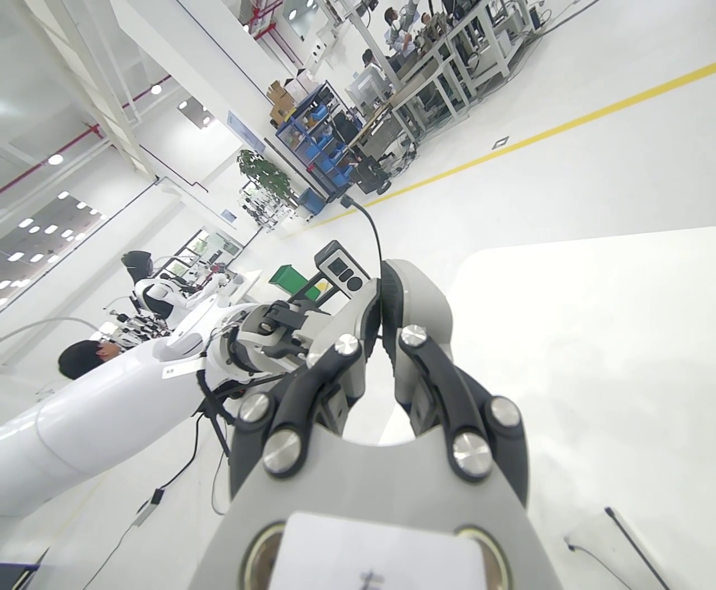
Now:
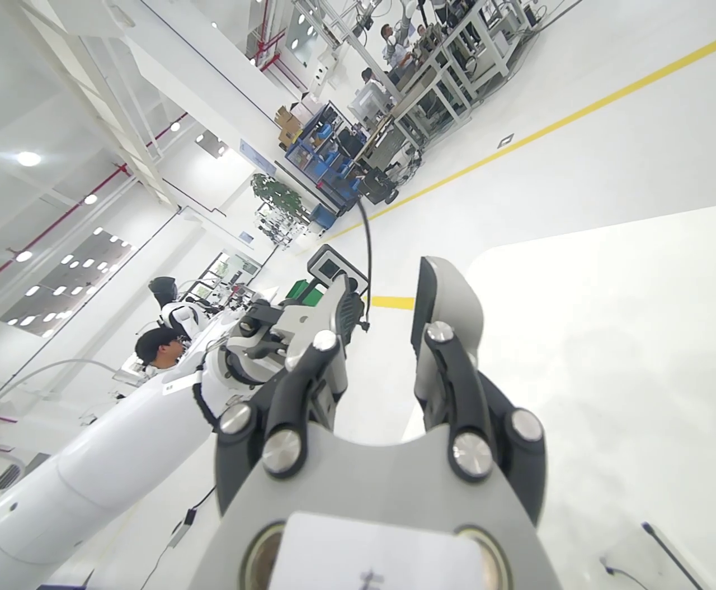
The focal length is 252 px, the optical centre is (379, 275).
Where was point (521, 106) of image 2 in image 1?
[517, 110]
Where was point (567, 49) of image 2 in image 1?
[566, 57]
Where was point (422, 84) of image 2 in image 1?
[423, 75]
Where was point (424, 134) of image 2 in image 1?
[421, 127]
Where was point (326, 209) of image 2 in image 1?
[316, 194]
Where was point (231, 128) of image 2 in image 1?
[220, 98]
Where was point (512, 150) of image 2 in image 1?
[507, 152]
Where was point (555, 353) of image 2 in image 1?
[536, 353]
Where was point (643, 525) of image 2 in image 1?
[605, 509]
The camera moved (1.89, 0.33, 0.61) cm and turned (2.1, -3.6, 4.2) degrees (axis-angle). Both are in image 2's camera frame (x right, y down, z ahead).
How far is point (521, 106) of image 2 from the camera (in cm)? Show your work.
In image 1: (517, 110)
Lens distortion: small
With the camera's turn undone = (517, 110) rotated by (-2.1, 3.6, -4.2) degrees = (522, 107)
Parallax in x = 522 - 521 = 1 px, too small to triangulate
Estimated depth ~ 234.9 cm
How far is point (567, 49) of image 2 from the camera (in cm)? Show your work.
In image 1: (566, 57)
Lens distortion: small
With the camera's turn undone = (566, 57) rotated by (-2.1, 3.6, -4.2) degrees = (568, 49)
Parallax in x = 568 - 567 = 1 px, too small to triangulate
Estimated depth ~ 232.9 cm
